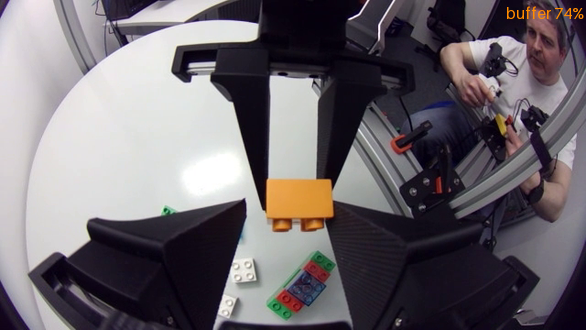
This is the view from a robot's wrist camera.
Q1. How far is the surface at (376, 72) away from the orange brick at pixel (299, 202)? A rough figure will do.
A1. 8 cm

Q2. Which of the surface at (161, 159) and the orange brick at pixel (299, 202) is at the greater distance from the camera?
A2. The surface at (161, 159)

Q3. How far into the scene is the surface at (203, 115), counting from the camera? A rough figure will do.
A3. 38 cm

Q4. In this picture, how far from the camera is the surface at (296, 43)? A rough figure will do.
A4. 10 cm

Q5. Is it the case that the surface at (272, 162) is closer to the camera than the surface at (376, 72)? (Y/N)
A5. N

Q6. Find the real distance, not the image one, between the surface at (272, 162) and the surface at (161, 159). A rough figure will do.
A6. 20 cm

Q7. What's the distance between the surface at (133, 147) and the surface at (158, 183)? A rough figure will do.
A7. 11 cm

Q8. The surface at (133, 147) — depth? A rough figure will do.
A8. 33 cm

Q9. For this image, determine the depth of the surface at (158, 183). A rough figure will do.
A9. 30 cm

